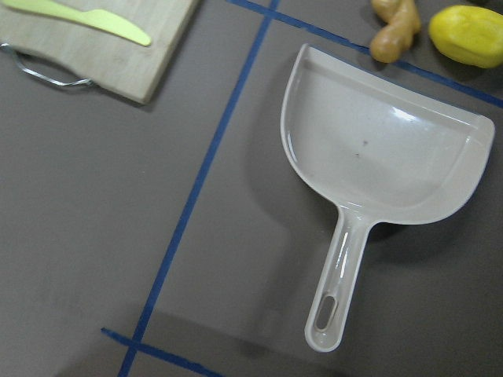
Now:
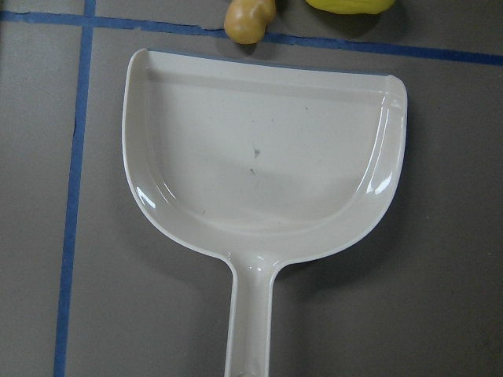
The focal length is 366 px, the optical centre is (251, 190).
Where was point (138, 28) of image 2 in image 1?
[304, 28]
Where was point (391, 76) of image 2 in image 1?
[482, 116]
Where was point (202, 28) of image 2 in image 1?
[350, 42]
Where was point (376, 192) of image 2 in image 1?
[448, 199]
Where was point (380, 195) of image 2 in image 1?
[451, 201]
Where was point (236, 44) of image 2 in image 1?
[372, 60]
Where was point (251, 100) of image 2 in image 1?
[372, 103]
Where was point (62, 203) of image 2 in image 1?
[211, 137]
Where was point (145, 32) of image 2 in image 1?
[308, 33]
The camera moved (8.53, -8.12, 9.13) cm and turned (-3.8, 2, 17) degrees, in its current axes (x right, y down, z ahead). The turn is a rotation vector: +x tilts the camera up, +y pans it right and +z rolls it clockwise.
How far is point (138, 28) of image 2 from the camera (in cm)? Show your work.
Same point in image 1: (304, 28)
Lens distortion: small
Without the rotation = (304, 28) rotated by (3.8, -2, -17) degrees = (238, -8)
Disparity in x = 238 - 138 = 100 px
Pixels from centre = 238 - 251 = -13 px
Depth = (focal length × move right - pixels from centre × move ahead) / disparity = (366 × 8.53 - (-13) × 9.13) / 100 = (3121.98 - (-118.69)) / 100 = 3240.67 / 100 = 32.4 cm
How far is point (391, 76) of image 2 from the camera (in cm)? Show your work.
Same point in image 1: (482, 116)
Lens distortion: small
Without the rotation = (482, 116) rotated by (3.8, -2, -17) degrees = (434, 29)
Disparity in y = 29 - 76 = -47 px
Pixels from centre = 29 - 190 = -161 px
Depth = (focal length × move down - pixels from centre × move ahead) / disparity = (366 × (-8.12) - (-161) × 9.13) / (-47) = (-2971.92 - (-1469.93)) / (-47) = -1501.99 / (-47) = 32.0 cm
